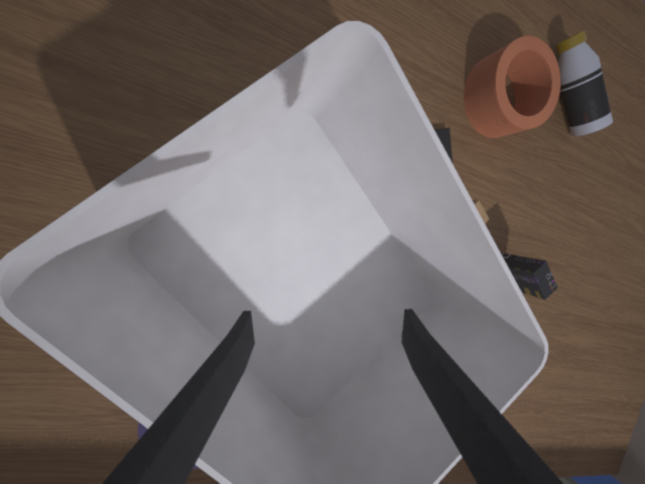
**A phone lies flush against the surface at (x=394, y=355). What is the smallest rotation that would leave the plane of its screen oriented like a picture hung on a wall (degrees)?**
0

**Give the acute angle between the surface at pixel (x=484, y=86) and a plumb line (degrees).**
0

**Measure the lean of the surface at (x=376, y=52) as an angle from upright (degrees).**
0

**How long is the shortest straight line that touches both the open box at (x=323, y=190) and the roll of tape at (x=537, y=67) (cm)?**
18.0

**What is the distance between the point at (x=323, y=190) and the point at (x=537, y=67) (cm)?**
31.9

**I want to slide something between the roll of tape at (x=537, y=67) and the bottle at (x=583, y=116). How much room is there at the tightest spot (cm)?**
5.2

